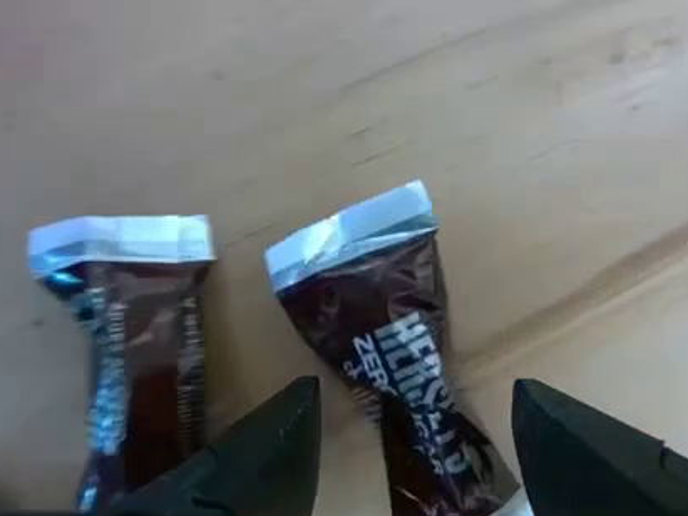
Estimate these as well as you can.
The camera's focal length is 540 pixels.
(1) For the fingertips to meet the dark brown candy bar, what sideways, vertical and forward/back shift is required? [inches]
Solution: Left by 0.1 inches, up by 0.3 inches and back by 0.4 inches
